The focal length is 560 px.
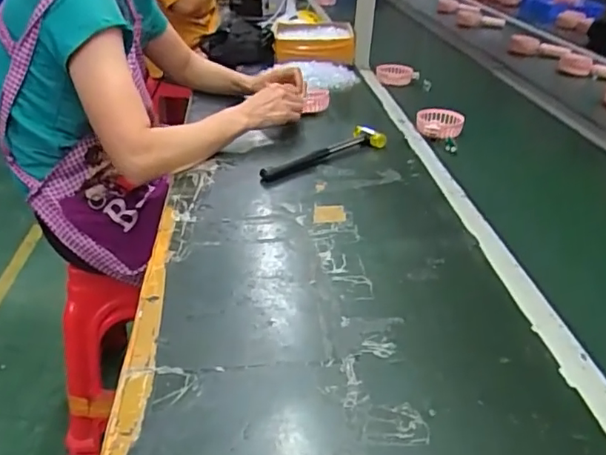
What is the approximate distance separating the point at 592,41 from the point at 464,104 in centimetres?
69.0

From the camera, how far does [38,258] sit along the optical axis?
170.0 cm

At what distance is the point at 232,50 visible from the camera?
1.356 metres

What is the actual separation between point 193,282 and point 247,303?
0.069 metres

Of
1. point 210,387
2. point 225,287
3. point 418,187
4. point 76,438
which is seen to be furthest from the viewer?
point 76,438

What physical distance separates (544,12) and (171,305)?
1.961m

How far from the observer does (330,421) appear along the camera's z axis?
1.521ft

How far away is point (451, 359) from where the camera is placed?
52.4 centimetres

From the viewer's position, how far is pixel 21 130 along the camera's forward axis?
87.9 cm

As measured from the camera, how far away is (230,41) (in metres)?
1.356

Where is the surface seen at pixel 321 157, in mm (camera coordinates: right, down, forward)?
(29, -111, 892)

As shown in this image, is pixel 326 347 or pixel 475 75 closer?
pixel 326 347

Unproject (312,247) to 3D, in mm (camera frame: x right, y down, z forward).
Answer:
(11, 24, 685)

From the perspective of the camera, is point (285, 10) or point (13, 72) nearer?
point (13, 72)

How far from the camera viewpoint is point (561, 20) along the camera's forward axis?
1.871 metres

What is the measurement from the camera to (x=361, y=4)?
1254mm

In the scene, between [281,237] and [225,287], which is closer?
[225,287]

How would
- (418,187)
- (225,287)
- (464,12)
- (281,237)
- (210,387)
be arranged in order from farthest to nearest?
1. (464,12)
2. (418,187)
3. (281,237)
4. (225,287)
5. (210,387)

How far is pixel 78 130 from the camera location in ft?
2.929

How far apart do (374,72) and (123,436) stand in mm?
1049

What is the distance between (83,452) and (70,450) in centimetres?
3.8

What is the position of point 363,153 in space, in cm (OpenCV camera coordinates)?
(9.8, -11.9, 91.4)

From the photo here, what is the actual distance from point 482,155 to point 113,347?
3.412 ft
